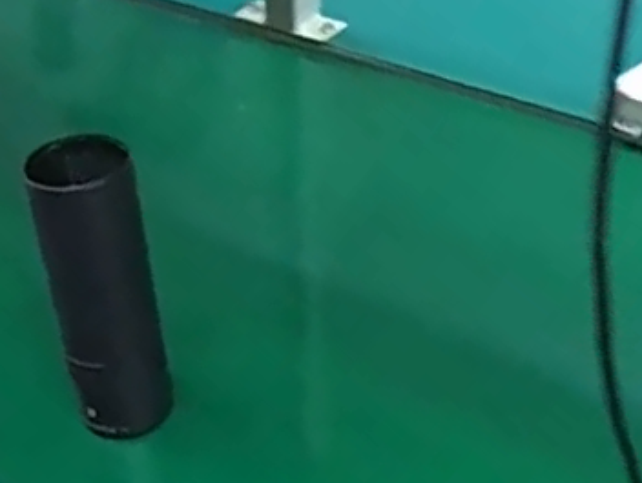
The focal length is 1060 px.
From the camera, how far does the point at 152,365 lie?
571 millimetres

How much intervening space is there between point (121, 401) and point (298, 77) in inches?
16.90

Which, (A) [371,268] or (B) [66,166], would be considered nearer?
(B) [66,166]

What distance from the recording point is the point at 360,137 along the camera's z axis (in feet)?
3.086

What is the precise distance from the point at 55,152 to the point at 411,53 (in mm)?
548

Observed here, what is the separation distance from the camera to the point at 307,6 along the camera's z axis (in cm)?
95.8

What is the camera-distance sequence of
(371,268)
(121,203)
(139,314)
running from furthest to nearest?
(371,268), (139,314), (121,203)

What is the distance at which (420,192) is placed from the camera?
96.3cm

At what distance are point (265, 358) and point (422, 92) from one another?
0.915ft

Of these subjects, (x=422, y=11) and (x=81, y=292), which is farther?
(x=422, y=11)

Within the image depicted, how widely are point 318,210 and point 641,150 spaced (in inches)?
11.77

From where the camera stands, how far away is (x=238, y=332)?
969mm

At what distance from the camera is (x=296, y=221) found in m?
1.000

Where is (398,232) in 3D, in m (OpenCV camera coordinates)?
(0.071, -0.008, 0.982)

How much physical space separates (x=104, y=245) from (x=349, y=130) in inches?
17.77

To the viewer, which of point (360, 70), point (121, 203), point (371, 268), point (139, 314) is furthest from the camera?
point (371, 268)

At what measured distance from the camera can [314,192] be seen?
97.4cm

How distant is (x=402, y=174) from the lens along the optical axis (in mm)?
955

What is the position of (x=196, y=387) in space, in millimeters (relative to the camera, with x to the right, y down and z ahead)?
(-115, 135, 964)

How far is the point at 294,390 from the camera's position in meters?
0.990

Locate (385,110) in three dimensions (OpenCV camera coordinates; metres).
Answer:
(0.055, -0.113, 0.921)

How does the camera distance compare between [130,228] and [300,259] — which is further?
[300,259]
